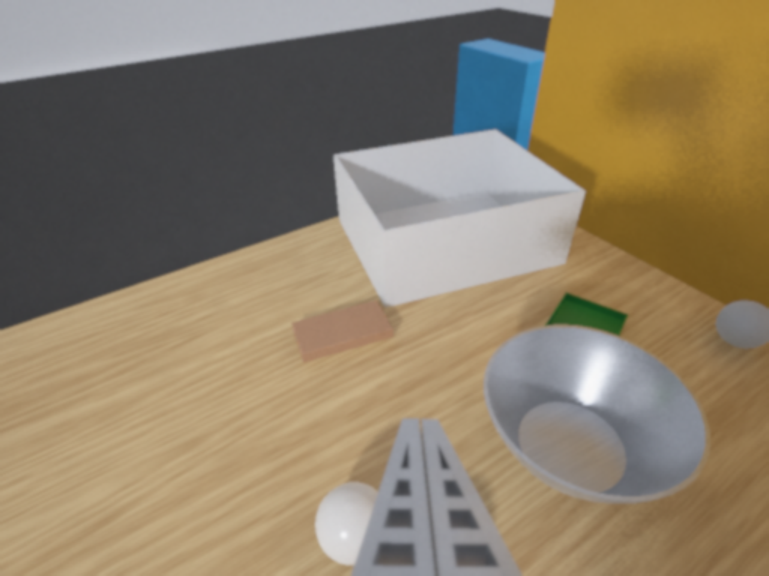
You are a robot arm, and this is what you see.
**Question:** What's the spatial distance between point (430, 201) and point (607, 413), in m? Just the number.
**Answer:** 0.34

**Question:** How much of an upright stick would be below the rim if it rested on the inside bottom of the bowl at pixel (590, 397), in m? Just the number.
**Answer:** 0.05

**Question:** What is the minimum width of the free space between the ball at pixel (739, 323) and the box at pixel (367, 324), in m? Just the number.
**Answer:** 0.28

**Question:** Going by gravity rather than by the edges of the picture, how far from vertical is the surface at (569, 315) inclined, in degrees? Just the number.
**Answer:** 90

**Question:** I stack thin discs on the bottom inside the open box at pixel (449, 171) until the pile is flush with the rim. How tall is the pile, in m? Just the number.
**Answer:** 0.08

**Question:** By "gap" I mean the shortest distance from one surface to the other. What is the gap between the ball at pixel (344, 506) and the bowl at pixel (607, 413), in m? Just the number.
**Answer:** 0.08

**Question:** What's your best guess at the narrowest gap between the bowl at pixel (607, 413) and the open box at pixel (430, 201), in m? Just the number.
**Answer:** 0.12

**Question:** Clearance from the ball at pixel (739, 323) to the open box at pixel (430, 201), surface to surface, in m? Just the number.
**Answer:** 0.14

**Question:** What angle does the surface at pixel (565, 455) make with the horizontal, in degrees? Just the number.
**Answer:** 0

